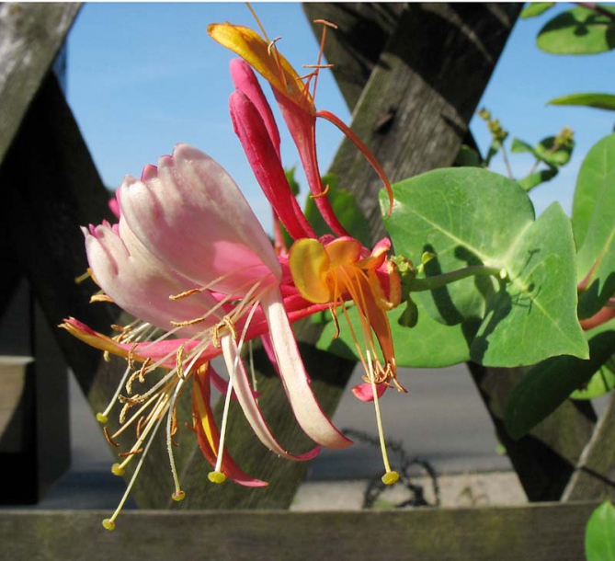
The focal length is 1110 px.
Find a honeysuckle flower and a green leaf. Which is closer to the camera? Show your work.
Honeysuckle flower: pixel (329, 253), depth: about 19.3 cm
Green leaf: pixel (496, 243), depth: about 24.0 cm
Comparison: 19.3 < 24.0
Closer to the camera: honeysuckle flower
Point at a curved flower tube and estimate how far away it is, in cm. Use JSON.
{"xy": [291, 105], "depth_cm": 20.0}
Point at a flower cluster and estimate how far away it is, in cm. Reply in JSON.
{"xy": [234, 278], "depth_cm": 19.5}
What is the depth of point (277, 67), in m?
0.196
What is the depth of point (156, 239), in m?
0.181
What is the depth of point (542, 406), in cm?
26.1
